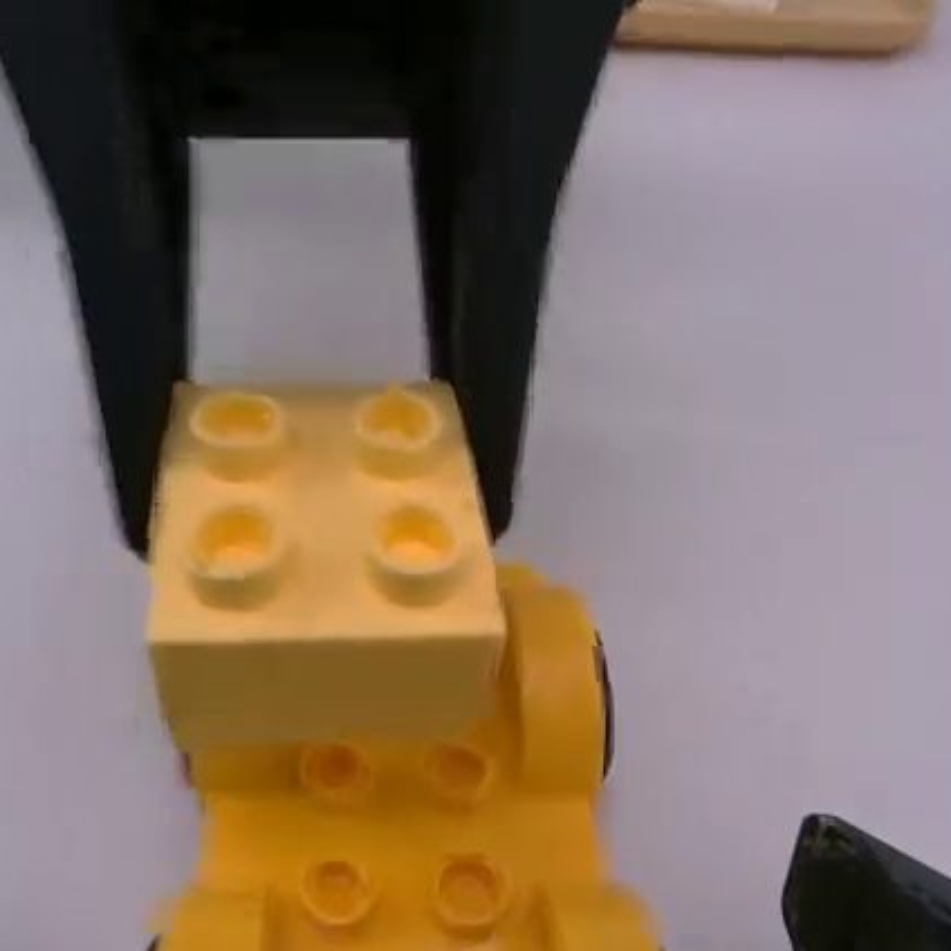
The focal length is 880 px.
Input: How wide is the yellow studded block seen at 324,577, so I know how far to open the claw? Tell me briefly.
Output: The yellow studded block seen at 324,577: about 3.2 cm.
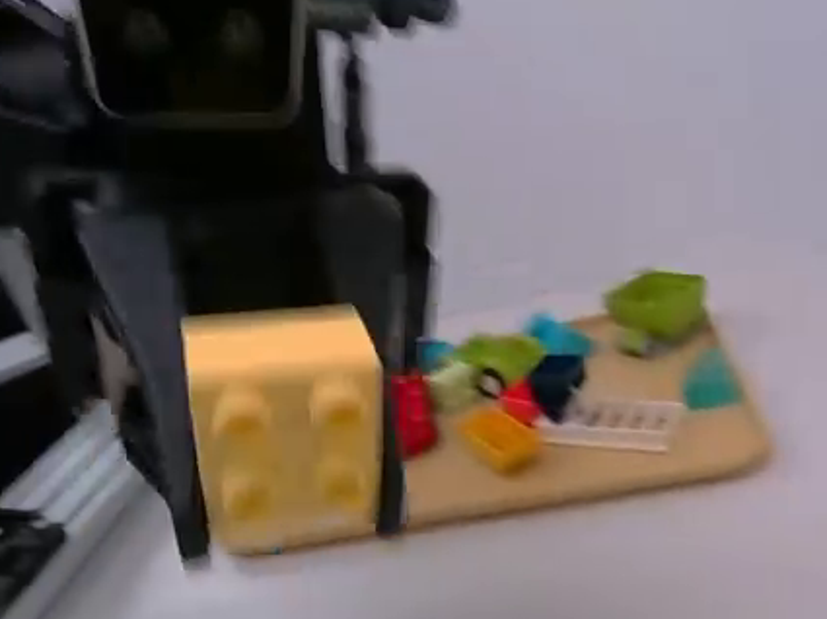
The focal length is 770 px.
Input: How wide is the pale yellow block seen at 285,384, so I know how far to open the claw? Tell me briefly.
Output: The pale yellow block seen at 285,384: about 3.1 cm.
